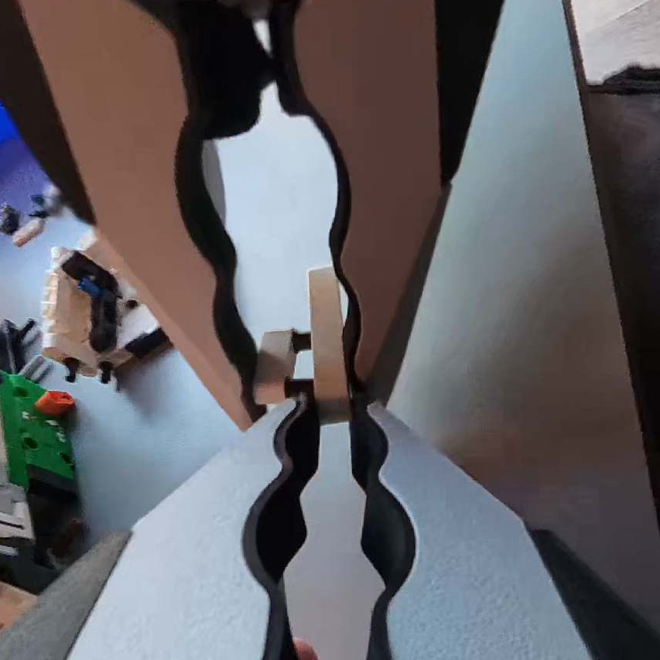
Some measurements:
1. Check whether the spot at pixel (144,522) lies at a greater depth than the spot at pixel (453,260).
Nope.
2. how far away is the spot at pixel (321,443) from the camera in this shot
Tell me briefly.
Close to 7.3 in.
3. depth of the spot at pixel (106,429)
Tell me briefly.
9.9 in.
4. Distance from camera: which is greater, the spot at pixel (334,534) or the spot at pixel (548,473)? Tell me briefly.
the spot at pixel (334,534)
